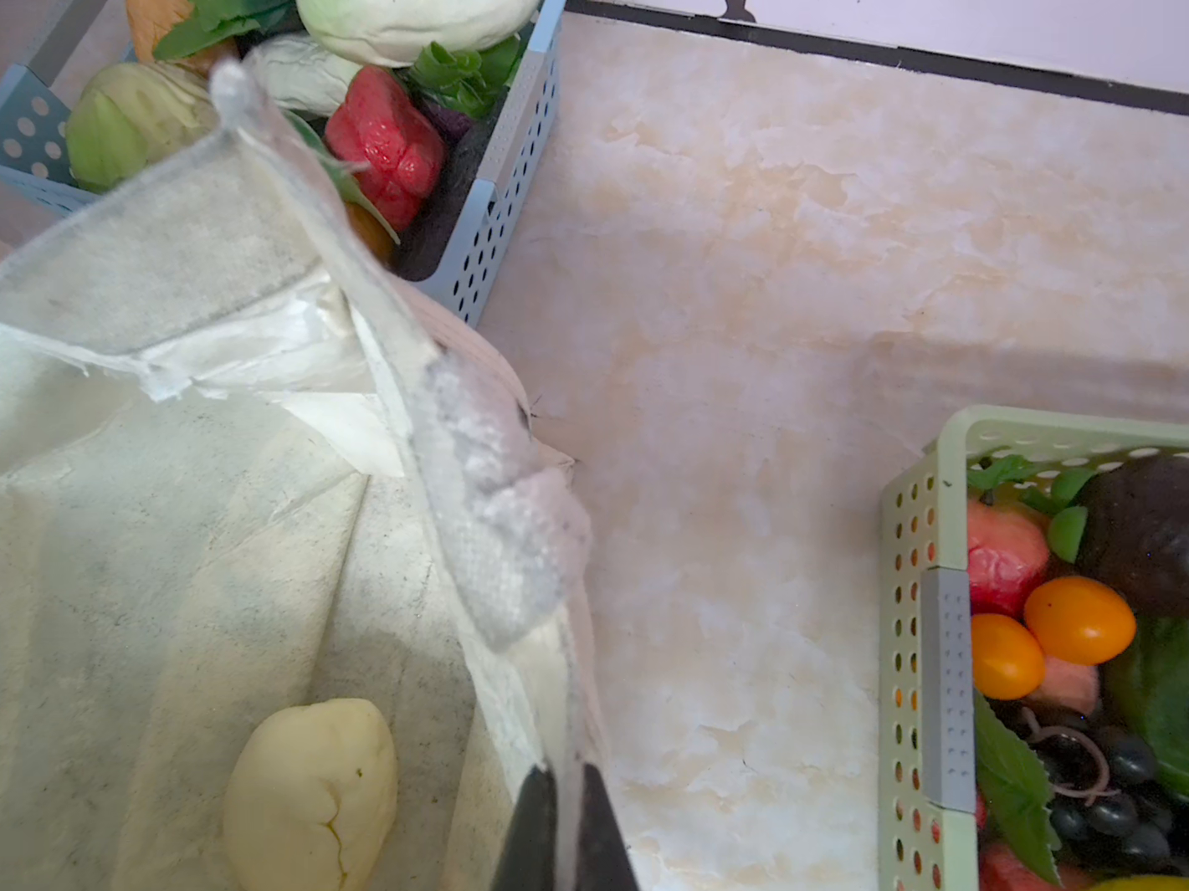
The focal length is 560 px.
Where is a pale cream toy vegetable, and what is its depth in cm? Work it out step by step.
Position in the image: (309, 803)
Opposite edges: (231, 775), (384, 843)
Apparent span = sqrt((384 - 231)^2 + (843 - 775)^2) = 167 px
Real span ≈ 7.0 cm
Distance = focal length * real span / apparent span = 560 * 7.0 / 167 = 23.5 cm
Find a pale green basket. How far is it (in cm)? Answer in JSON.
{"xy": [933, 583], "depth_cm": 21.6}
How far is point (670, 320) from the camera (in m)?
0.343
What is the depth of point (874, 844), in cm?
26.4
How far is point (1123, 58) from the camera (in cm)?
37.9
